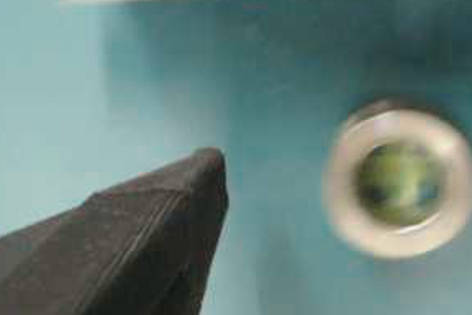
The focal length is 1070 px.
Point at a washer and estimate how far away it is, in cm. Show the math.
Location: (402, 179)
Edges: (381, 256), (423, 108)
Size in the image = √((423 − 381)² + (256 − 108)²) = 154 px
True size ≈ 2.6 cm
Distance from the camera = focal length × true size ÷ size in the image = 1070 × 2.6 ÷ 154 = 18.1 cm
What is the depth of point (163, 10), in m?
0.17
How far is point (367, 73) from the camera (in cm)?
17.5
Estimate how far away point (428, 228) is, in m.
0.18
